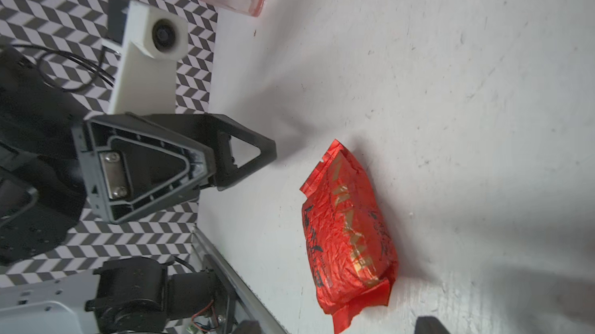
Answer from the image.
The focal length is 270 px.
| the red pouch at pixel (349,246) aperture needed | 4.3 centimeters. |
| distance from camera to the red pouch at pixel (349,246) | 12.3 centimeters. |
